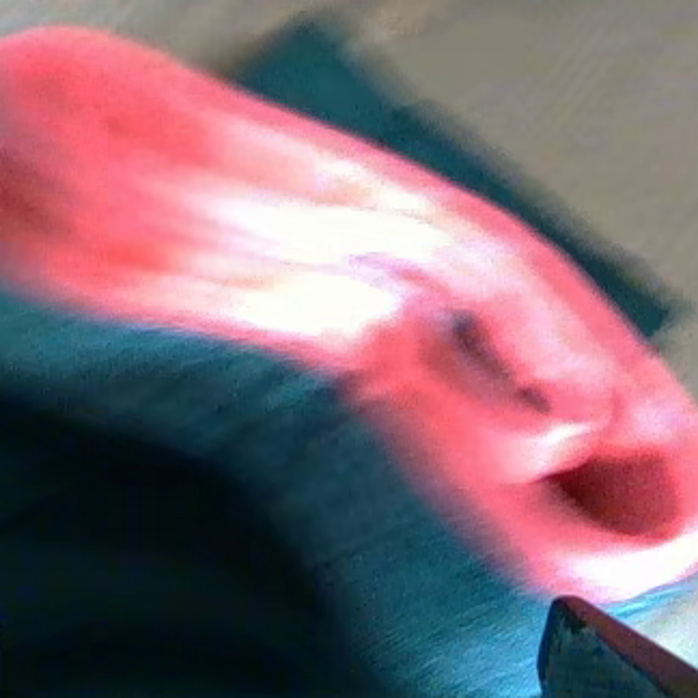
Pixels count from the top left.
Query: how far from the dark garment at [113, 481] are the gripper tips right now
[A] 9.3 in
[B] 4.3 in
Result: B
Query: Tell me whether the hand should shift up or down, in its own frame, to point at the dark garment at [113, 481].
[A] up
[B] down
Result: B
